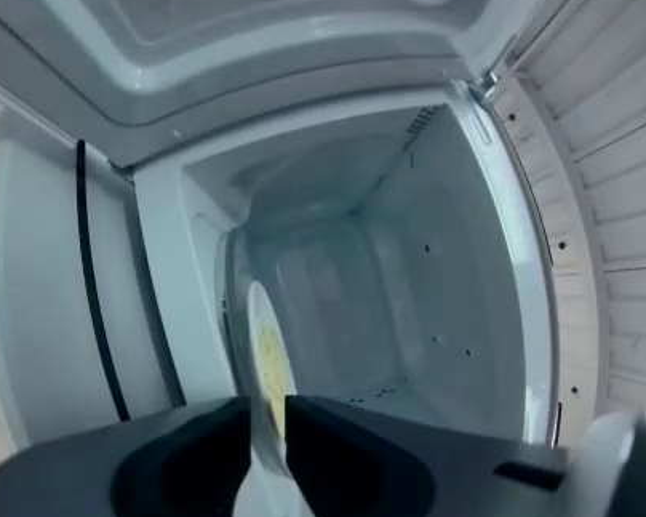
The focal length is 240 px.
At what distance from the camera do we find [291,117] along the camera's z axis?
0.121 meters

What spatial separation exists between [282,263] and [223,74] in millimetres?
274

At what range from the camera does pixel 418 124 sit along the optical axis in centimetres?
15.2

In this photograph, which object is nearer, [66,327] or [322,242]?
[66,327]

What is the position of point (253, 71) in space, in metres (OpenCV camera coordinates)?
(-0.025, -0.080, 0.086)

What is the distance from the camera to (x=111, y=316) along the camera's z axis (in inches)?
3.74

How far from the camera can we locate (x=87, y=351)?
0.073 metres

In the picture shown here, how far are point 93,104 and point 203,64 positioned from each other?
4.7cm

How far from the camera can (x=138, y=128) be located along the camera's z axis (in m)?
0.084

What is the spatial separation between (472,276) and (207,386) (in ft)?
0.650

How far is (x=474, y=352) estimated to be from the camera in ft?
0.655

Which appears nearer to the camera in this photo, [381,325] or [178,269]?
[178,269]

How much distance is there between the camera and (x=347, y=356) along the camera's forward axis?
351mm

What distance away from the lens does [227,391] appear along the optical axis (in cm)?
11.2

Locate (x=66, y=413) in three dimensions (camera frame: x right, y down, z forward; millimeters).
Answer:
(-102, 64, 51)

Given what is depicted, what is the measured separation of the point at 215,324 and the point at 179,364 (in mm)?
30

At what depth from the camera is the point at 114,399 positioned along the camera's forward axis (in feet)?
0.255

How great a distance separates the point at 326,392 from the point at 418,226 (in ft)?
0.904

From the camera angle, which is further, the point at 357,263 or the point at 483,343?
the point at 357,263

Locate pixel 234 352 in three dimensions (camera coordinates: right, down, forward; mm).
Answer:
(-47, 51, 117)

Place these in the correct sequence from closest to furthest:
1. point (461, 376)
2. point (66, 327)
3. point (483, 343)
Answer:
point (66, 327), point (483, 343), point (461, 376)

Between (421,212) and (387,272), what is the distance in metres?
0.137

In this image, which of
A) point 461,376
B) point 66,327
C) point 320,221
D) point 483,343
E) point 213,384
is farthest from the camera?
point 320,221
